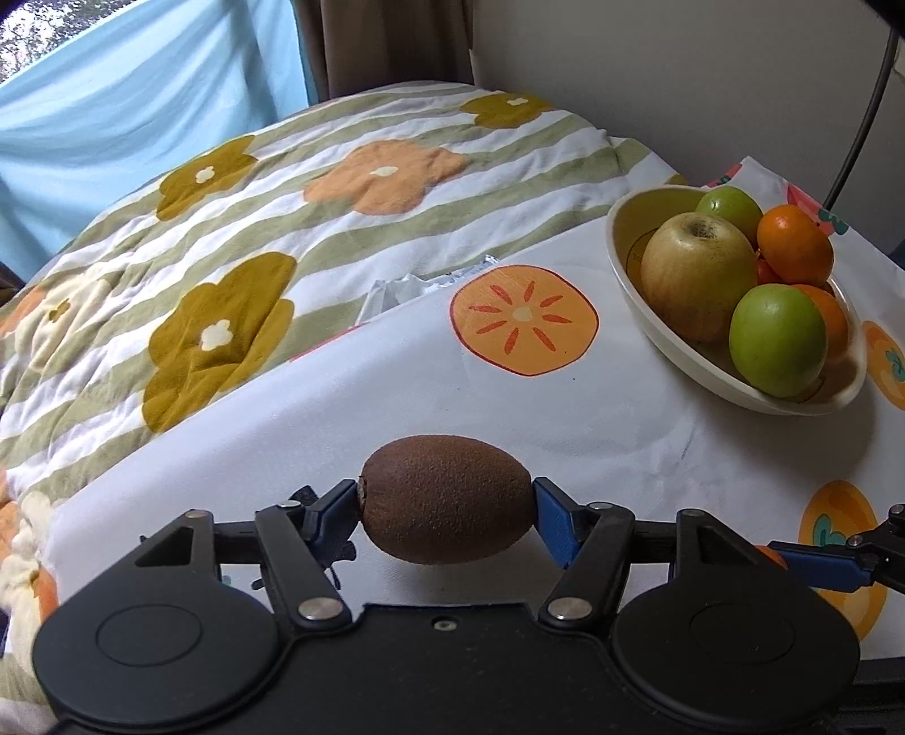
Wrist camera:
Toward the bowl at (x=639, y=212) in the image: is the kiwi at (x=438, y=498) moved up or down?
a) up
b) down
a
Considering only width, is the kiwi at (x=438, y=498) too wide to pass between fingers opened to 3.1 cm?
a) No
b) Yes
b
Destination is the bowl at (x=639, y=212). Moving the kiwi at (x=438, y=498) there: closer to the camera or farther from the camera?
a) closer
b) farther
b
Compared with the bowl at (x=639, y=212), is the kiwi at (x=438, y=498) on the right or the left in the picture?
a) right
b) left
b
